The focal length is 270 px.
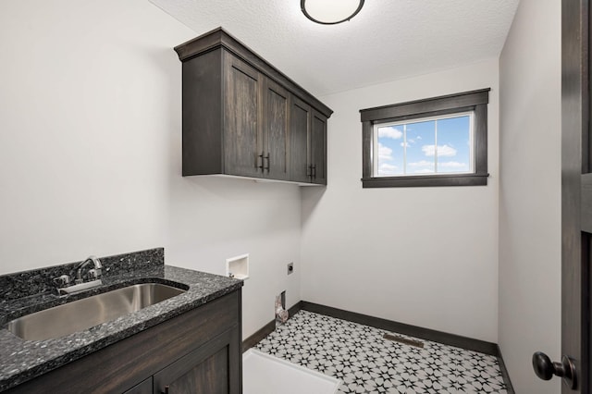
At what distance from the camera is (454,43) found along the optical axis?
81.6 inches

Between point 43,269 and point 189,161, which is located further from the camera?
point 189,161

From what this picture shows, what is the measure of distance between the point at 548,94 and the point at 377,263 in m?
1.99

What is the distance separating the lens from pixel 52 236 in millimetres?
1233

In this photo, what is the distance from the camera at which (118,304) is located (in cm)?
133

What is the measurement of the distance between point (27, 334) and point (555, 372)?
5.39 feet

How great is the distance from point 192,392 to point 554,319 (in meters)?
1.48

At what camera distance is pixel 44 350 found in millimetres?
742

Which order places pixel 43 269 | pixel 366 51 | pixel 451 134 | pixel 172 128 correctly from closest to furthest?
pixel 43 269, pixel 172 128, pixel 366 51, pixel 451 134

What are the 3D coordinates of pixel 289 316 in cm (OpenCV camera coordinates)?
(-8, 131, 295)

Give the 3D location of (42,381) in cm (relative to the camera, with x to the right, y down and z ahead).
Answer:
(-66, 48, 70)

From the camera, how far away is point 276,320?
2754 mm

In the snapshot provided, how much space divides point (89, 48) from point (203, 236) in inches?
49.3

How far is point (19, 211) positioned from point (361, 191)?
254 cm

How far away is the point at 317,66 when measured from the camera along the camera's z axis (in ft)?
7.95

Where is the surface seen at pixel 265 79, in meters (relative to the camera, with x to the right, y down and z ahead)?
(-0.23, -0.86, 1.97)

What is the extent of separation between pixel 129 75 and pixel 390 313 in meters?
2.90

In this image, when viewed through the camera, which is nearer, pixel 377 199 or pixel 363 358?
pixel 363 358

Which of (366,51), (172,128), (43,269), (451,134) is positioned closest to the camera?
(43,269)

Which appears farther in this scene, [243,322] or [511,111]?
[243,322]

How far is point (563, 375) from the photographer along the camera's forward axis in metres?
0.60

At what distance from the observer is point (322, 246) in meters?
3.10

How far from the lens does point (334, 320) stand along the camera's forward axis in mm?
2922
